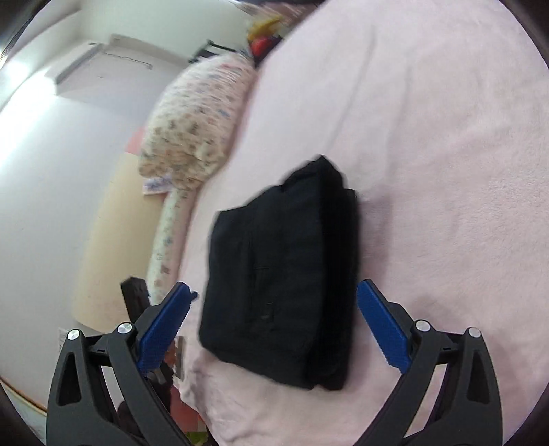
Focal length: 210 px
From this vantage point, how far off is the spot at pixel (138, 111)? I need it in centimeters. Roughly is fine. 141 cm.
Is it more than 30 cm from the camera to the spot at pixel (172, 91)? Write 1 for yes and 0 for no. 1
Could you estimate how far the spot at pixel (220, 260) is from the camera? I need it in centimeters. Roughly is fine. 33 cm.
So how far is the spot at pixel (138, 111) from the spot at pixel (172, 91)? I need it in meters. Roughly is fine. 1.12 m.
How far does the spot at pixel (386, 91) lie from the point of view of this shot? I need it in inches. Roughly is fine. 8 in.
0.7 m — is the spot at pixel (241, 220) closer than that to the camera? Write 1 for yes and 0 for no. 1
